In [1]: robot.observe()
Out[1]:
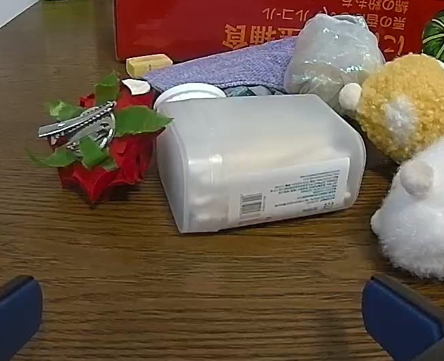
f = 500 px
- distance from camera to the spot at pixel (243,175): 20.3 cm
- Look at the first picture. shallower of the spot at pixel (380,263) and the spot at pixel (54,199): The spot at pixel (380,263)
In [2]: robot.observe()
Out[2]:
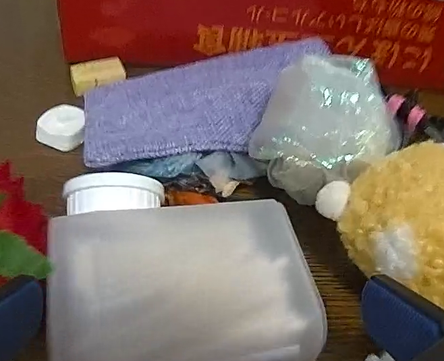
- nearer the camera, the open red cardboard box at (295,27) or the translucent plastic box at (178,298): The translucent plastic box
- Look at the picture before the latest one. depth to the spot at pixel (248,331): 17.5 cm
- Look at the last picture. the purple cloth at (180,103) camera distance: 24.3 cm
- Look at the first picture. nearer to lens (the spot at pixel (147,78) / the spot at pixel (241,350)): The spot at pixel (241,350)
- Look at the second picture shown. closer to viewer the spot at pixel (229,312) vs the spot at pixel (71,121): The spot at pixel (229,312)
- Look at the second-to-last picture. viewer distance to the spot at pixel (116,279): 19.4 cm
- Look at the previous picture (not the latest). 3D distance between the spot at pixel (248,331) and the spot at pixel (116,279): 5.6 cm
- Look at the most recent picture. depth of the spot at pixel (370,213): 17.1 cm
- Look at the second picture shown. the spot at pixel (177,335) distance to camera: 14.1 cm
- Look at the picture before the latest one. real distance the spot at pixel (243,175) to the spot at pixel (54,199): 9.8 cm
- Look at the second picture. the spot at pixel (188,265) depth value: 15.6 cm
